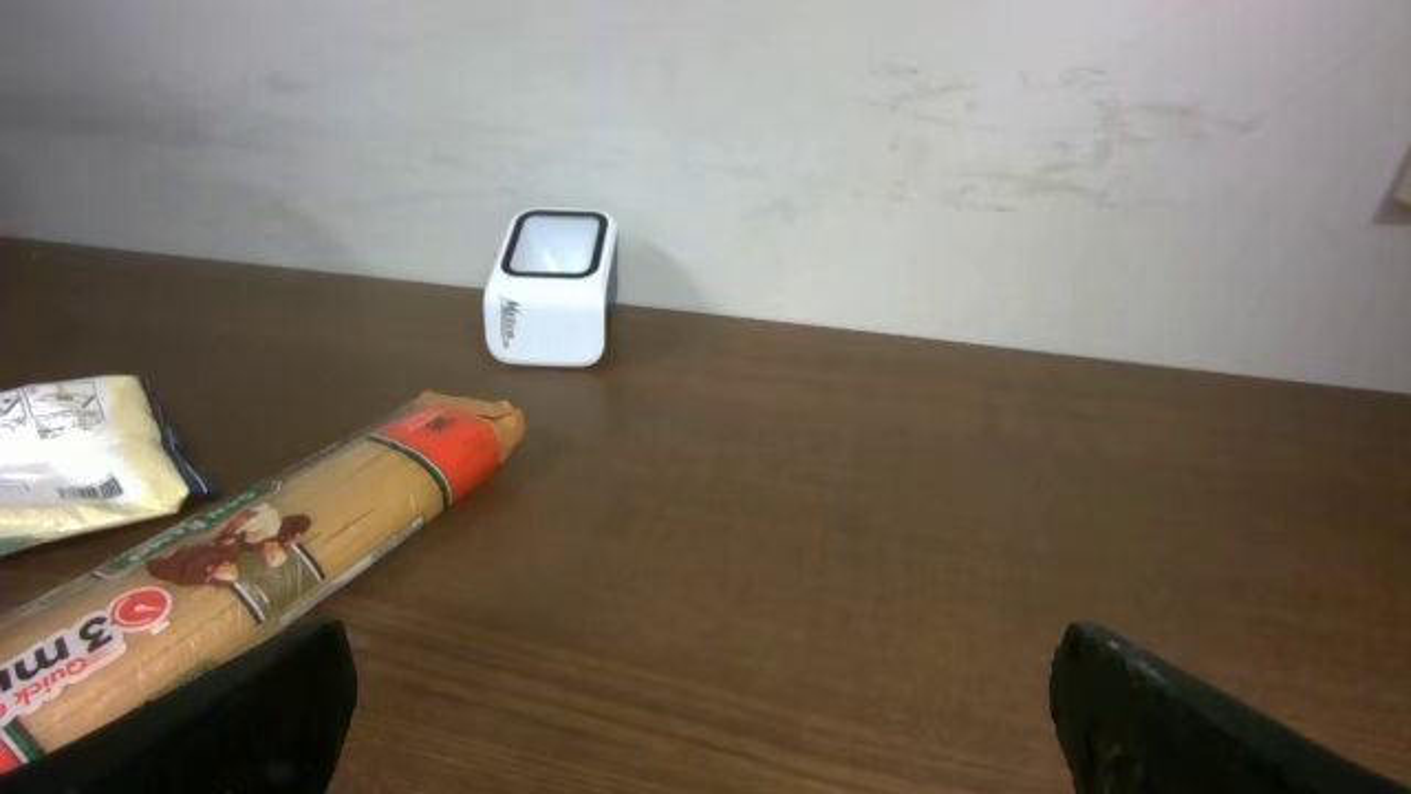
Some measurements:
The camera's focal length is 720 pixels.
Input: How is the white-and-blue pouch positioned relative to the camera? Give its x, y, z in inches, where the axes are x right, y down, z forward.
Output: (-13.3, 1.2, 15.1)
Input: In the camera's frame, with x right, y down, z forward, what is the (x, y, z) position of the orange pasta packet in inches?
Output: (-7.7, 2.7, 12.1)
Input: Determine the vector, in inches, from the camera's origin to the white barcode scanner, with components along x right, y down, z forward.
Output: (-4.2, -3.0, 20.7)
